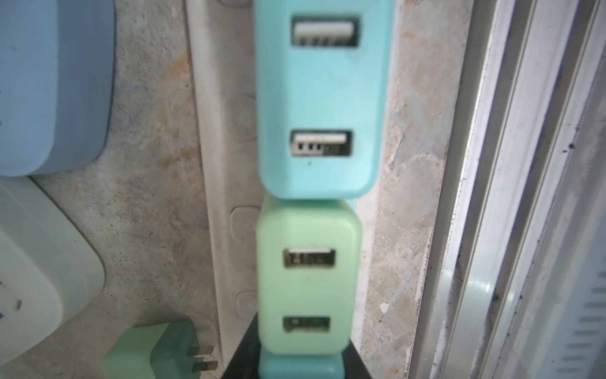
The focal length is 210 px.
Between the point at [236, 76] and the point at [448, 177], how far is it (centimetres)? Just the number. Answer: 12.2
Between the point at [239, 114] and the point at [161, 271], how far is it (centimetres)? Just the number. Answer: 10.7
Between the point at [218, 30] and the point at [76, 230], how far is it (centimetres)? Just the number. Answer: 13.3
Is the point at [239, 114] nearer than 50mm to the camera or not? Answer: No.
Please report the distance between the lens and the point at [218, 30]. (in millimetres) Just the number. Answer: 71
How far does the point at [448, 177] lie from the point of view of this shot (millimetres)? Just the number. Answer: 120
